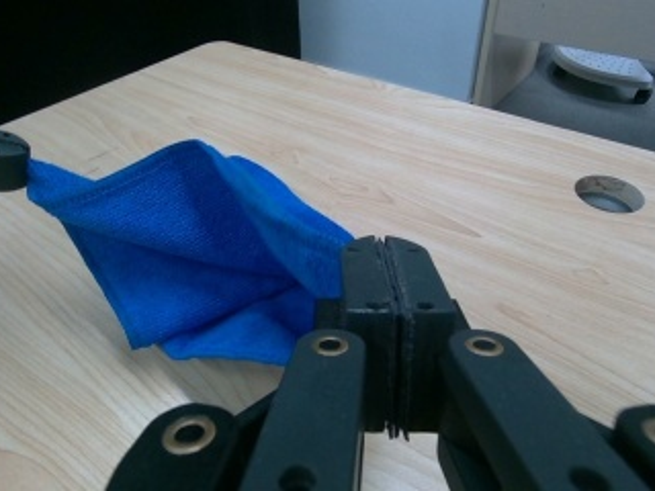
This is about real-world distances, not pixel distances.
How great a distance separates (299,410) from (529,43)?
77.34 inches

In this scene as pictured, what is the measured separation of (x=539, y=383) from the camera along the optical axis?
5.9 centimetres

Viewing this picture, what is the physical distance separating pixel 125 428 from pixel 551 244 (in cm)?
28.5

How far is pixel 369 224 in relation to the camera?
33.1 centimetres

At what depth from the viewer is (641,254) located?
0.955ft

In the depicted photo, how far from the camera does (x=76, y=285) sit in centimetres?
30.3

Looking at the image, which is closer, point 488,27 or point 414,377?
point 414,377

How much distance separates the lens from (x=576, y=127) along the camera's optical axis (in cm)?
150.8

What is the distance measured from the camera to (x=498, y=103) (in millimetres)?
1674

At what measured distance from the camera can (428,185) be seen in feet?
1.187

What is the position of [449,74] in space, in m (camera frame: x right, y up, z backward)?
(0.424, 0.593, -1.527)

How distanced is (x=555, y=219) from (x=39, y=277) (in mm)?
369

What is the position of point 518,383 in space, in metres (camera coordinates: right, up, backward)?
(0.026, -0.019, -0.059)

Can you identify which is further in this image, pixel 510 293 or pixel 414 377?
pixel 510 293

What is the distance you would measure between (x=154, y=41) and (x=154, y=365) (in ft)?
4.818

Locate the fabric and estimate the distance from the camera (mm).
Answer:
[203, 246], 223 mm

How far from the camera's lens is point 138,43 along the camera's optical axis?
1.411m

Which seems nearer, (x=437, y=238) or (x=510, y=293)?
(x=510, y=293)
